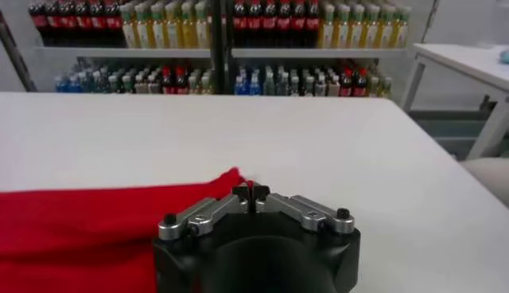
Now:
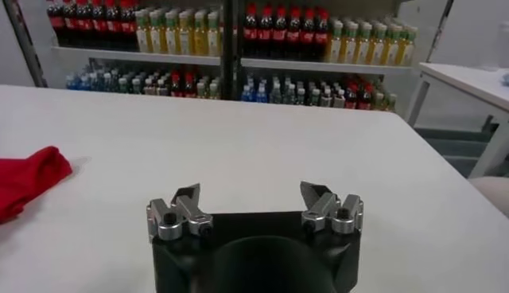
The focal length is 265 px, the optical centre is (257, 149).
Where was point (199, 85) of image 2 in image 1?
[190, 79]
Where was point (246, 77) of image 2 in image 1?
[239, 68]
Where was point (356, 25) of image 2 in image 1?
[348, 8]
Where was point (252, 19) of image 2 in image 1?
[241, 7]
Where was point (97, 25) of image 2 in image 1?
[81, 22]
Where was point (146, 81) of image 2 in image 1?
[137, 78]
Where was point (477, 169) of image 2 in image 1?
[475, 149]
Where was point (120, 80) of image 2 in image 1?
[110, 78]
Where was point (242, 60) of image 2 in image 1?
[233, 50]
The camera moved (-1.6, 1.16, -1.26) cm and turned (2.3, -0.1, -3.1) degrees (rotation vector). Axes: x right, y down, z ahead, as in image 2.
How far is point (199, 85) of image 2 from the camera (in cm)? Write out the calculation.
Match in image 1: (190, 79)
Lens distortion: small
With the camera's turn undone = (190, 79) rotated by (-2.3, 0.1, 3.1) degrees = (195, 87)
Shift in x = 195 − 199 = -4 px, too small to triangulate
Depth by eye ≈ 143.0 cm
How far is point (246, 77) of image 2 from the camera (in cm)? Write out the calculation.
Match in image 1: (239, 68)
Lens distortion: small
With the camera's turn undone = (239, 68) rotated by (-2.3, 0.1, 3.1) degrees = (244, 79)
Shift in x = 244 − 246 = -2 px, too small to triangulate
Depth by eye ≈ 155.2 cm
